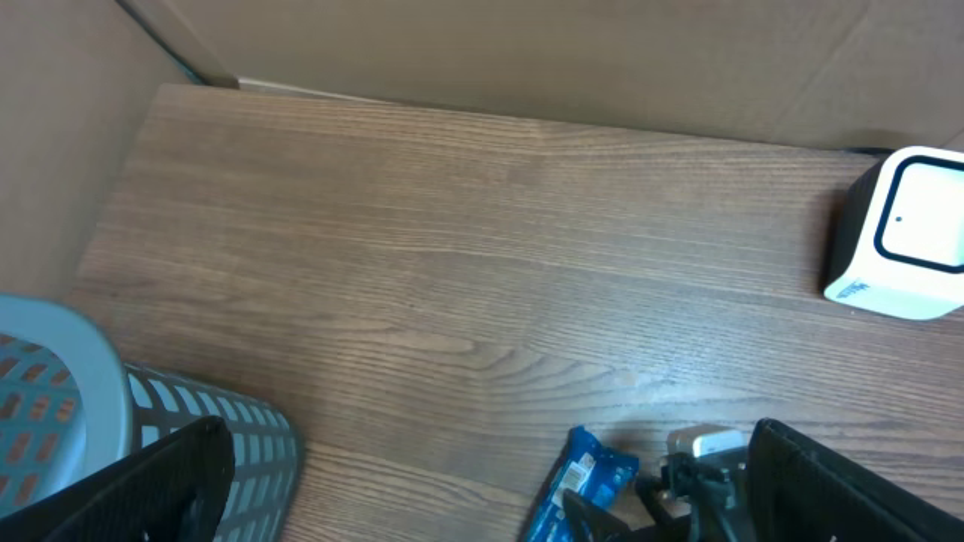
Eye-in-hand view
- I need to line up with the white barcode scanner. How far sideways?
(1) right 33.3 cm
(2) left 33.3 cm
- 1
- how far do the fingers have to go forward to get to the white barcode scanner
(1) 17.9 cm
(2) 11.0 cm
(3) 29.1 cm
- 3
